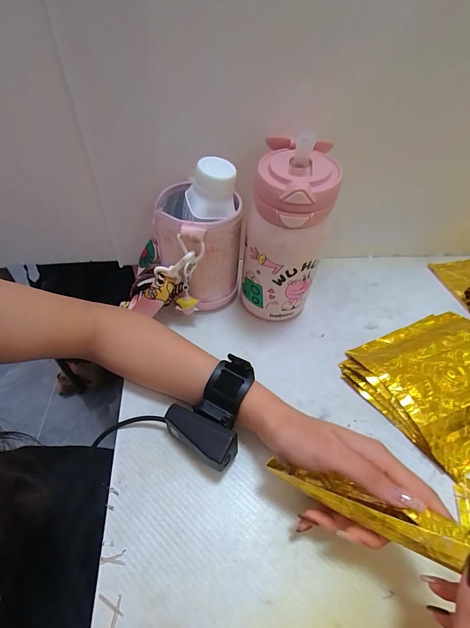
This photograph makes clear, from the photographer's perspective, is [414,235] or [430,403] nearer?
[430,403]

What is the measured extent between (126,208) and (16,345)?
22.9 centimetres

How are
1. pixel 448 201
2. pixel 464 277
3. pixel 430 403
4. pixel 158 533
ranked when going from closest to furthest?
1. pixel 158 533
2. pixel 430 403
3. pixel 448 201
4. pixel 464 277

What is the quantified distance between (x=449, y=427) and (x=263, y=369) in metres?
0.186

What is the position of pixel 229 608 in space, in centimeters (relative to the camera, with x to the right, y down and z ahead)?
(-0.4, 21.8, 21.2)

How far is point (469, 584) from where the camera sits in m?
0.172

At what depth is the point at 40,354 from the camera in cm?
28.3

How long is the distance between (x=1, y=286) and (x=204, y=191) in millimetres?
196

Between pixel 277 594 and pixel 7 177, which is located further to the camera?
pixel 7 177

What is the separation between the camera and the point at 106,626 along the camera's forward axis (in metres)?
0.199

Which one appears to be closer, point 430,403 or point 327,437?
point 327,437

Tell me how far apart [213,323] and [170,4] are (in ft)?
0.908

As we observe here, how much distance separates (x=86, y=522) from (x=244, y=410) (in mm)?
255

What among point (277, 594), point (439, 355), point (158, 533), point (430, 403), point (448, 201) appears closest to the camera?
point (277, 594)

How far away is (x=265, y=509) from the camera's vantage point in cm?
26.2

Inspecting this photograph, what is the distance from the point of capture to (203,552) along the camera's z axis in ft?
0.776

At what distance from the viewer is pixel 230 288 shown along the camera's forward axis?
40.7 centimetres

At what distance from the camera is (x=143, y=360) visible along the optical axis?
302mm

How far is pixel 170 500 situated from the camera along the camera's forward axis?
26.3 cm

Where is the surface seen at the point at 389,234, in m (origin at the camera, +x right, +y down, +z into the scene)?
(0.210, -0.105, 0.479)

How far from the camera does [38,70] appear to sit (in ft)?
1.029

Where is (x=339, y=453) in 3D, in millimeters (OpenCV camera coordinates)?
(74, 101, 224)

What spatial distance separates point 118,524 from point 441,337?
0.385 metres
